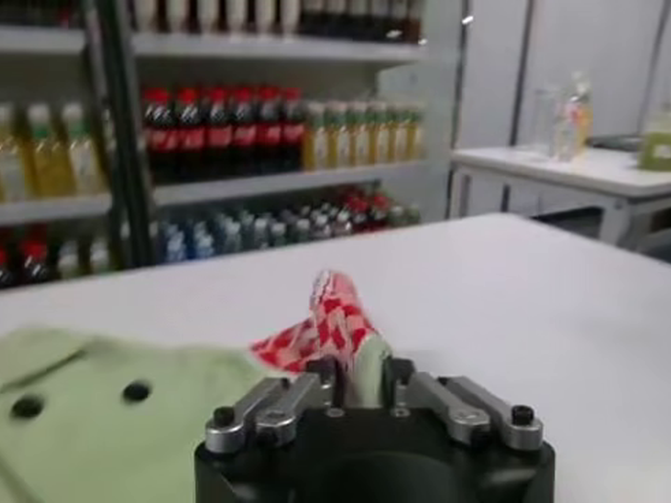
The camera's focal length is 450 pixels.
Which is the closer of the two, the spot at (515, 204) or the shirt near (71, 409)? the shirt near (71, 409)
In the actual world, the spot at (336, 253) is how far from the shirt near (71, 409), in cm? 33.1 centimeters
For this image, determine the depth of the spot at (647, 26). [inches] 113.8 inches
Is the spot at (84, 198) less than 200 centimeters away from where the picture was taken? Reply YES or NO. YES
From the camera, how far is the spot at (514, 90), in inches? 99.8 inches
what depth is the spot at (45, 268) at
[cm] 104.7 centimeters
